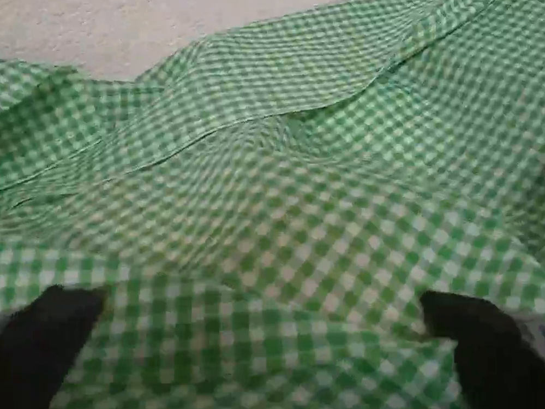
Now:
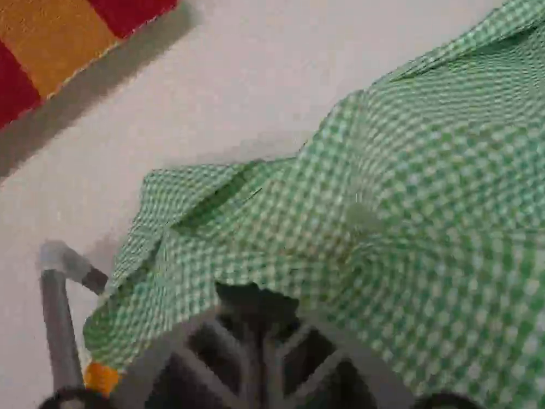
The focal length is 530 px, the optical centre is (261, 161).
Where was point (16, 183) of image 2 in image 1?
out of view
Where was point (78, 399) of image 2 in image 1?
on the gripper
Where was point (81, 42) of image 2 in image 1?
out of view
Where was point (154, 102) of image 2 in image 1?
out of view
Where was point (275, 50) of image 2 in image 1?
out of view
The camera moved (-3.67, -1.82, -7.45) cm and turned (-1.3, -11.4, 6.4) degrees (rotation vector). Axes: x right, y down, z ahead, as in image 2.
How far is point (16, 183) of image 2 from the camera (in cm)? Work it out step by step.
Match in image 1: out of view, so can't triangulate
Depth by eye ≈ 32.0 cm
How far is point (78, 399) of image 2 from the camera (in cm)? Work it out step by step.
Match in image 1: it moves with the camera, so can't triangulate
Depth by eye ≈ 8.1 cm
